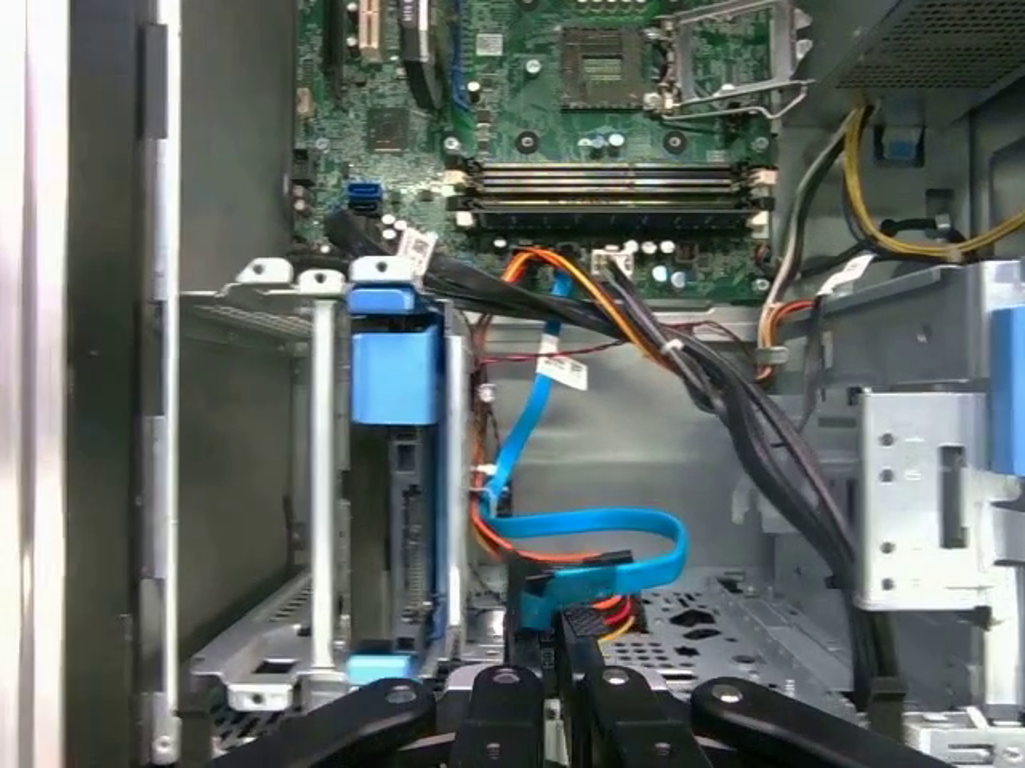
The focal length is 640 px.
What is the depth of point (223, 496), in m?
0.246
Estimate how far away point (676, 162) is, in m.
0.322
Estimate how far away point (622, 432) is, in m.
0.342
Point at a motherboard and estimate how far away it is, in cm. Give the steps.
Position in the image: (497, 127)
Opposite edges: (295, 152), (774, 152)
Span in pixels = 774 - 295 = 479 px
Actual span ≈ 24.3 cm
Depth = focal length * actual span / span in pixels = 640 * 24.3 / 479 = 32.5 cm
